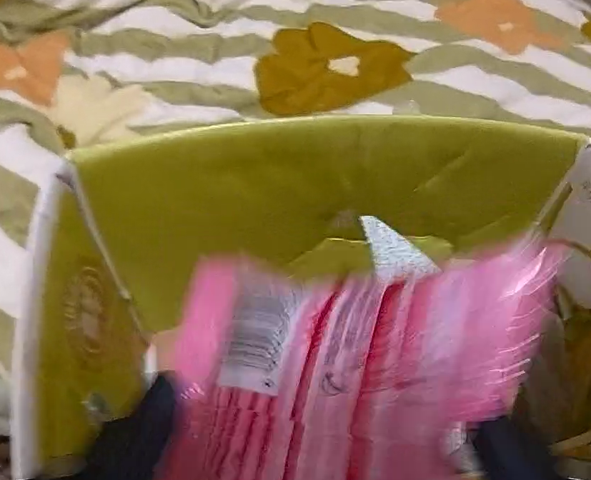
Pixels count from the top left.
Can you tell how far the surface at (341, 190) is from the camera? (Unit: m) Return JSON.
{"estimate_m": 0.207}
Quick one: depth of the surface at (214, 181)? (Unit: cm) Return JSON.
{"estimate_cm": 18.4}
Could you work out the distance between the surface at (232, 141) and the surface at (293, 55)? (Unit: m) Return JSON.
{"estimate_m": 0.565}
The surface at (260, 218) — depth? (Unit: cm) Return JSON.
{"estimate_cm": 20.8}
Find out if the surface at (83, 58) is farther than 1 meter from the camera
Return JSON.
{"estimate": false}
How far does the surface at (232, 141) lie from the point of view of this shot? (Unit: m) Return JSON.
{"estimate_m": 0.174}
